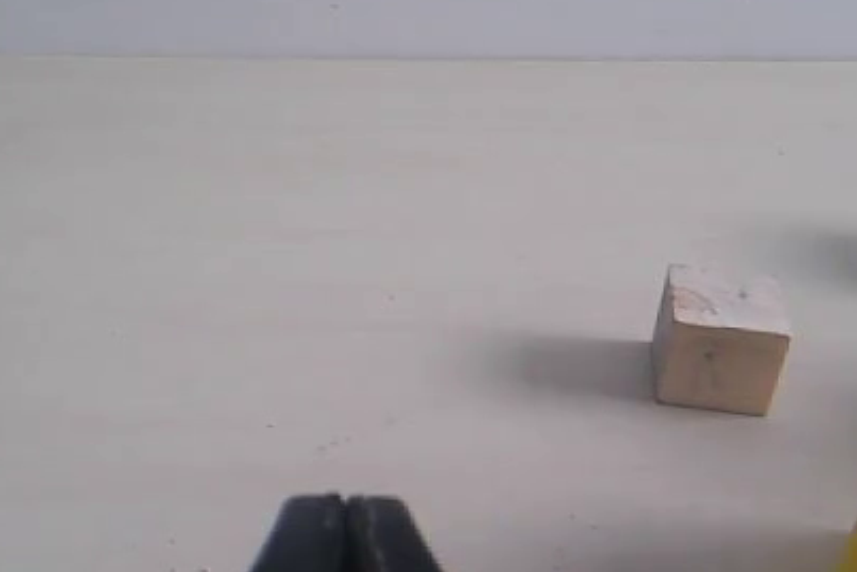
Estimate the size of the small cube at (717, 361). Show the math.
Real span ≈ 5.0 cm
Edge pixels: (711, 410), (730, 277)
Span in pixels = √((730 - 711)² + (410 - 277)²) = 134 px
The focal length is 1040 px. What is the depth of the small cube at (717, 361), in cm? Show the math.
Distance from the camera = focal length · real span / span in pixels = 1040 · 5.0 / 134 = 38.8 cm
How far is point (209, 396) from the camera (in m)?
0.40
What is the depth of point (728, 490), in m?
0.36
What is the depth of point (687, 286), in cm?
39.3
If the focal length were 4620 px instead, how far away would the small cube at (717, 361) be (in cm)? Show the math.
Distance from the camera = focal length · real span / span in pixels = 4620 · 5.0 / 134 = 172.4 cm
